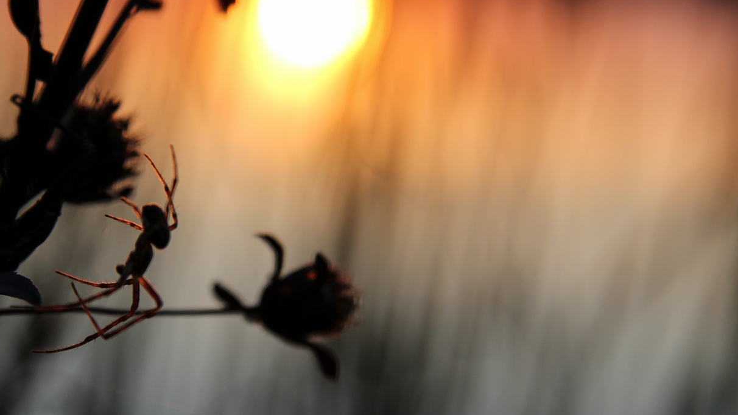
**Measure the width of the spider from the image.**
1.2 centimeters.

**camera to the spider distance pls**
6.9 centimeters.

**Okay, and how long is the spider?**
2.5 centimeters.

